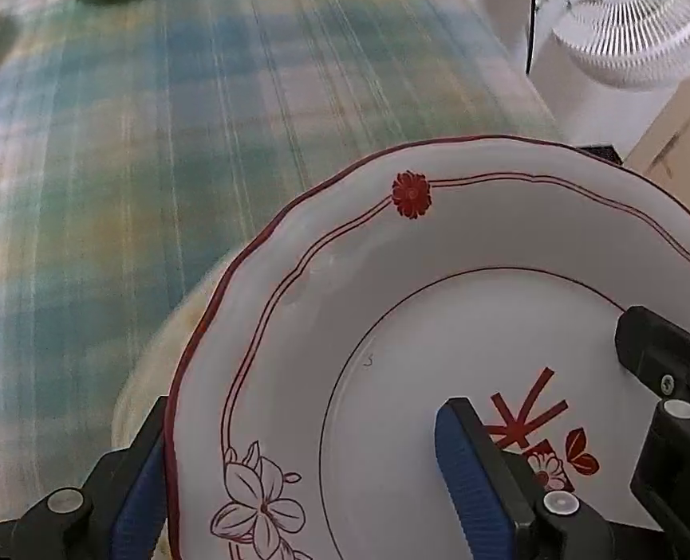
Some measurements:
**Question:** The point at (269, 236) closer than 8 inches to the lens?
**Answer:** Yes

**Question:** Please compare the point at (486, 28) and the point at (511, 384) and say which is nearer to the camera.
**Answer:** point at (511, 384)

**Question:** How far is the point at (547, 478) from where the picture was taken in inches? A rough figure will do. Leave out the unit.
**Answer:** 5

